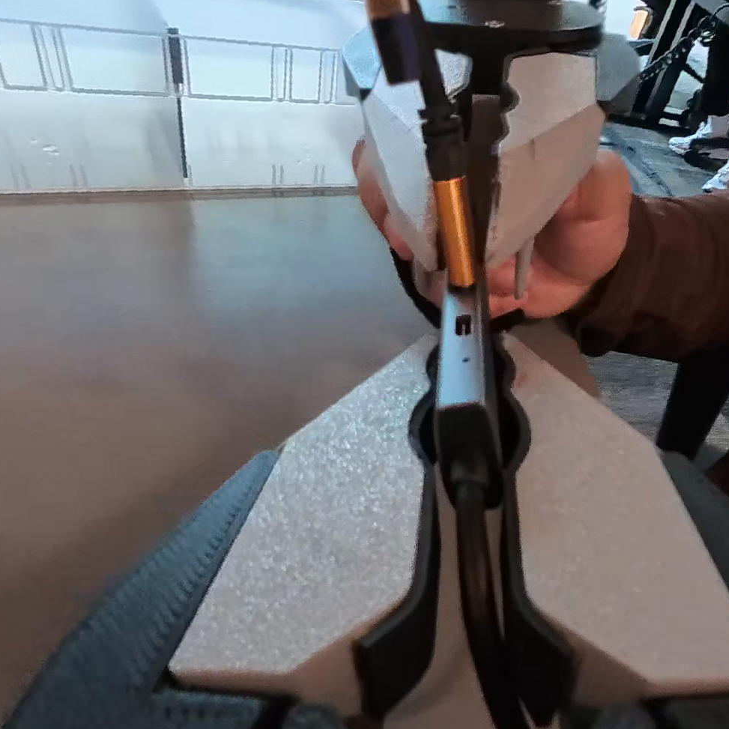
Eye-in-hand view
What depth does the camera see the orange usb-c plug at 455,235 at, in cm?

11.6cm.

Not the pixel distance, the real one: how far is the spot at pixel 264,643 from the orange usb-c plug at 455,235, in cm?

7.9cm.

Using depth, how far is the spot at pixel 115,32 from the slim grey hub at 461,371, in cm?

25.8cm.

